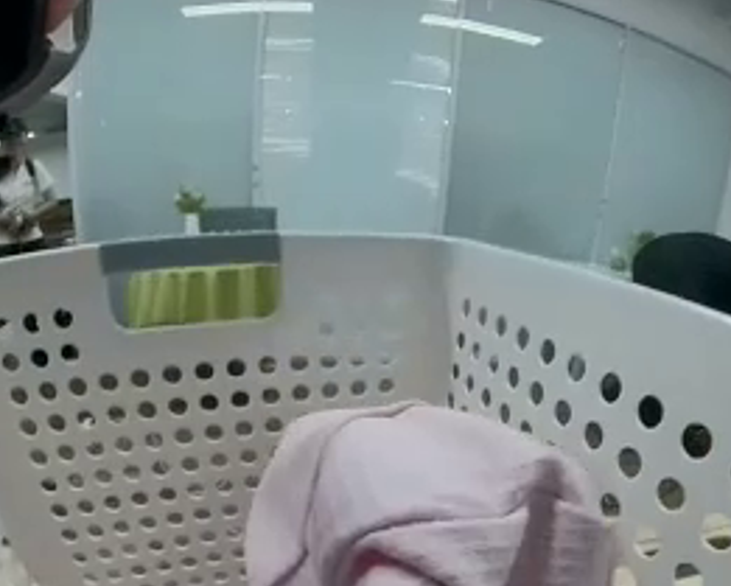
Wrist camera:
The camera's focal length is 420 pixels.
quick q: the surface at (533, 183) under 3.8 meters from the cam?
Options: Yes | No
Yes
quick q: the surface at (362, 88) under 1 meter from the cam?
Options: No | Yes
No
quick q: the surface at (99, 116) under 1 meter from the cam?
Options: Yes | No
No
